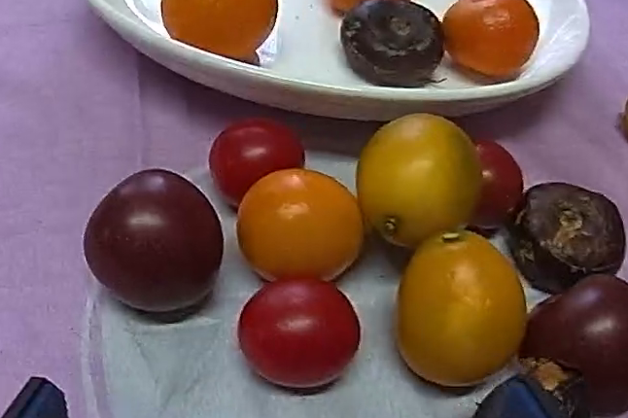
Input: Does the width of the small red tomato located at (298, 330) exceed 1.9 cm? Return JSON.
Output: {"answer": true}
